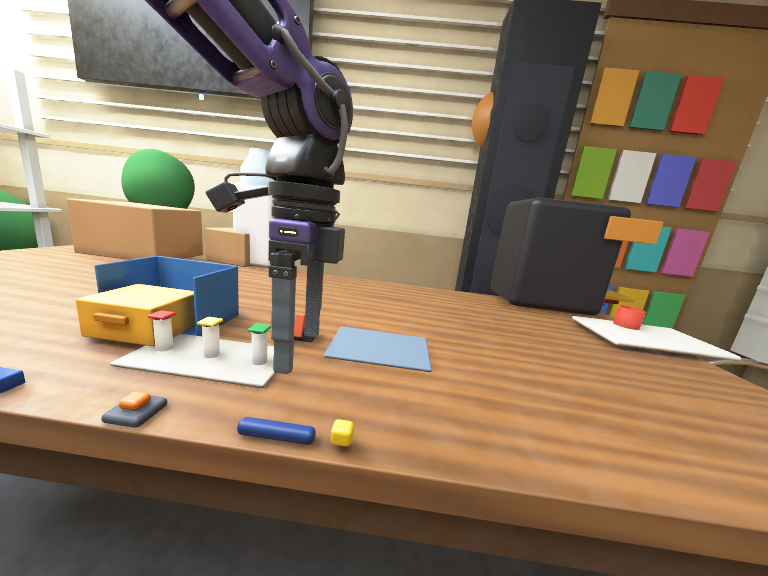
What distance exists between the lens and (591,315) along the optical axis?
1.129 m

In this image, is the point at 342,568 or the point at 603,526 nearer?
the point at 603,526

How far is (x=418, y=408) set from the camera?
447 millimetres

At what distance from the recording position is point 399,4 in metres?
1.754

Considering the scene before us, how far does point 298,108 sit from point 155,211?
4.049 feet

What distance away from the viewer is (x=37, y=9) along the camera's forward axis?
1.872 metres

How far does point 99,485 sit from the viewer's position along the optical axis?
0.395 meters

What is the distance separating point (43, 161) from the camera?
214.9cm

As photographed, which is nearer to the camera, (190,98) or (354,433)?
(354,433)

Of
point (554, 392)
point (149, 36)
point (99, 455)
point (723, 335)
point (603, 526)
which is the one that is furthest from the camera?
point (723, 335)

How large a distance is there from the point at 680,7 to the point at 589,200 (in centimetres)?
108.4

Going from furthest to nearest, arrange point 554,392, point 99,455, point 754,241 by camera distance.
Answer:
point 754,241
point 554,392
point 99,455

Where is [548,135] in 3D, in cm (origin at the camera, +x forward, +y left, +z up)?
(163.8, -95.4, 88.4)

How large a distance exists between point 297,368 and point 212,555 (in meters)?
0.814

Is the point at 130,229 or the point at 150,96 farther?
the point at 150,96

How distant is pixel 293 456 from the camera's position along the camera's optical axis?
336 millimetres

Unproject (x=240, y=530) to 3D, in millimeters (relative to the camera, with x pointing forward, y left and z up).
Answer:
(920, 468, -790)

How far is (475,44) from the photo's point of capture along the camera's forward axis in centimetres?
177.4

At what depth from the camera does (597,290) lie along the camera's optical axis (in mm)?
1075

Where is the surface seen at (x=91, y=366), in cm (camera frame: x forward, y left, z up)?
(45.8, 47.4, -12.7)

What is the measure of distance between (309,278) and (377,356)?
0.956ft

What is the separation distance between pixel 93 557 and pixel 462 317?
1289 mm

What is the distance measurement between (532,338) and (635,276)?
69.84 inches
